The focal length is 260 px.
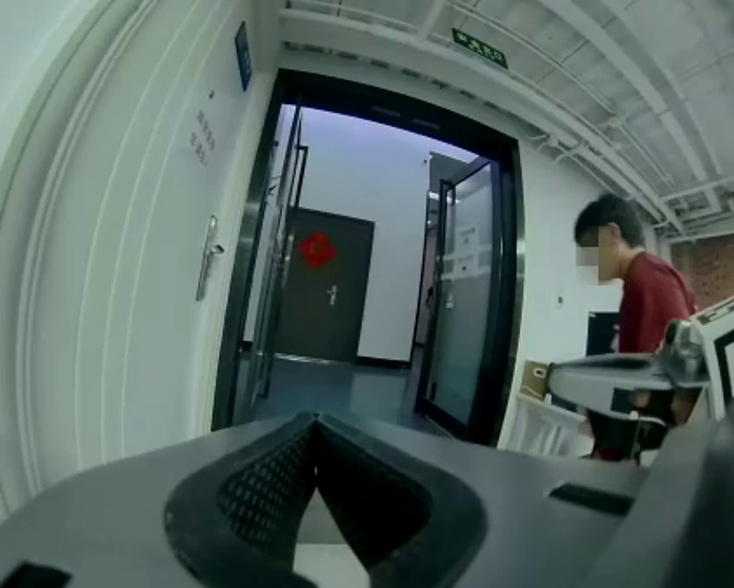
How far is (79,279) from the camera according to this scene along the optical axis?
0.814 feet

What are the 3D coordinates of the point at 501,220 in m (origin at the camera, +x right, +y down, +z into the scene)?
(0.998, -0.522, 1.844)

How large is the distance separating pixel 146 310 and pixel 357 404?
2.228 metres

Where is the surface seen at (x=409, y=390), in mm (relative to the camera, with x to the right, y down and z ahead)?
(525, 1140, 3082)

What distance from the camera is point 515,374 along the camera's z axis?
1777 millimetres

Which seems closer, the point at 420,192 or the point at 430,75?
the point at 430,75

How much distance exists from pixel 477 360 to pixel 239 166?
1964 millimetres

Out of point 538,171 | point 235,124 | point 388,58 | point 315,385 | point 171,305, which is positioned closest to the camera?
point 171,305

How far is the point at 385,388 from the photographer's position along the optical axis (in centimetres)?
304.9

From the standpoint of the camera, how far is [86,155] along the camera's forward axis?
0.210 metres

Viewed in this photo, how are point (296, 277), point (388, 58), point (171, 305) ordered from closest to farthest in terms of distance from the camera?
point (171, 305) < point (388, 58) < point (296, 277)

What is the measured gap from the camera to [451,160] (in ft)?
16.361

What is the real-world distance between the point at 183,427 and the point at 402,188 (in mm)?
4632

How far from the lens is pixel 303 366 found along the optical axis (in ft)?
11.281

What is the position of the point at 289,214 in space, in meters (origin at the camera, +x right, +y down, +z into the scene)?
(-0.626, -0.660, 2.038)

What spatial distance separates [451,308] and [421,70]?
6.023 feet

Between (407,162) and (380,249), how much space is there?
180.6cm

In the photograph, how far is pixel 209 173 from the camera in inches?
29.17

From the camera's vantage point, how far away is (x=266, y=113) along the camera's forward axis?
132.6cm

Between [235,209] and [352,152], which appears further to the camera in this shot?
[352,152]

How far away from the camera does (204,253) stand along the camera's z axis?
84.3 centimetres

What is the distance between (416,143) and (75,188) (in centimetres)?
543.3

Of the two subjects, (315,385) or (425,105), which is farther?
(315,385)
